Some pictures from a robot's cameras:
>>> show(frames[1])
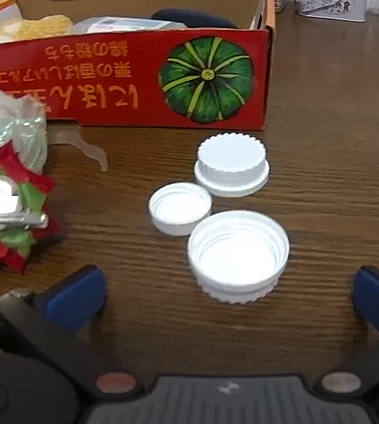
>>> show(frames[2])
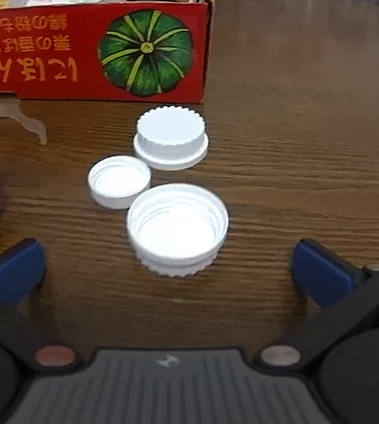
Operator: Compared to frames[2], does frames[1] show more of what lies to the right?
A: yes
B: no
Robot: B: no
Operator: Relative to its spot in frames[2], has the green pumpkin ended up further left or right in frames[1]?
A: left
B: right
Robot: B: right
